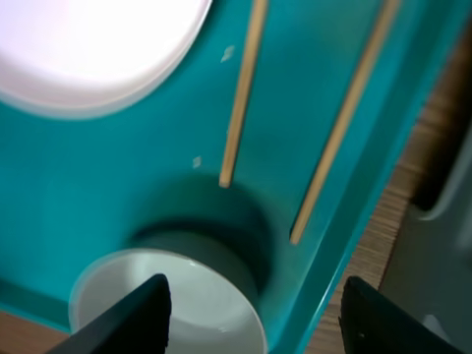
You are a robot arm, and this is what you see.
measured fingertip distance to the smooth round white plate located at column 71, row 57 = 18 cm
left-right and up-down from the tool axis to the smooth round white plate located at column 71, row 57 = left by 11 cm / up by 6 cm
